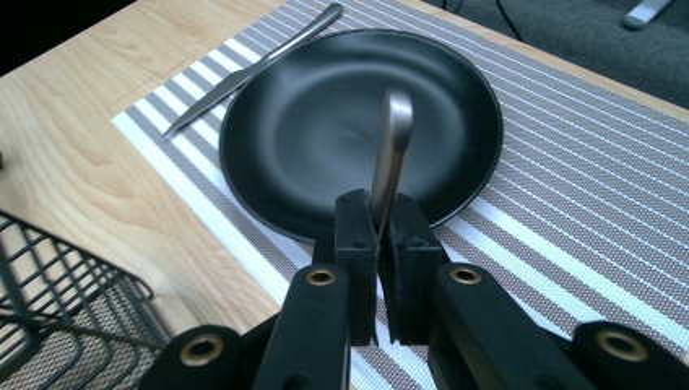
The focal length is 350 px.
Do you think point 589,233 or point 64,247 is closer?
point 589,233

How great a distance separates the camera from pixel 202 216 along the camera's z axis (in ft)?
0.90

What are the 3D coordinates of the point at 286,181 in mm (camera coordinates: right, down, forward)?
(-43, -10, 268)

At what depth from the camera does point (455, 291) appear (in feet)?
0.21

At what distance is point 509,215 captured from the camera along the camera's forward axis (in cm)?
24.4

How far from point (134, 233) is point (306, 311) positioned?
265 millimetres

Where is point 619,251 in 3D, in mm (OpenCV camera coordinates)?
(175, 36, 223)

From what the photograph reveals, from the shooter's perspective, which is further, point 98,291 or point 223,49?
point 223,49

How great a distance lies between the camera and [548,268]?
8.77 inches

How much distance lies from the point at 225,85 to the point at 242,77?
0.74 inches

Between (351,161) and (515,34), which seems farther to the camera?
(515,34)

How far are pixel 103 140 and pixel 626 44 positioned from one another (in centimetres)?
154.2

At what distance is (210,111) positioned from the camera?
330 mm

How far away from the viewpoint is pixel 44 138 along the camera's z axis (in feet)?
1.11

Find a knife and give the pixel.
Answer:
[260,65]

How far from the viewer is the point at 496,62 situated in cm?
31.8

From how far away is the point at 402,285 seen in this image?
7.6 centimetres

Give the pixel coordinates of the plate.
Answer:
(358,122)

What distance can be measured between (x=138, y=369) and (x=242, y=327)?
0.07m
